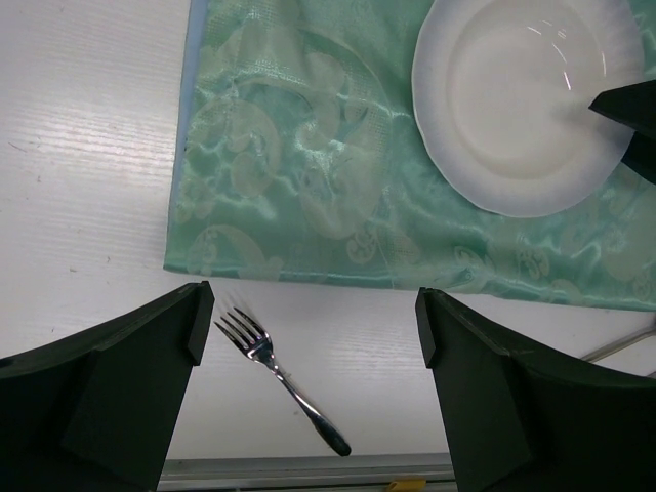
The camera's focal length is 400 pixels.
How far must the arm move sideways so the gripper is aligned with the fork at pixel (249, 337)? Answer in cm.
Left by 6.1 cm
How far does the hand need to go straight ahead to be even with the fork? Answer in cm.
Approx. 7.7 cm
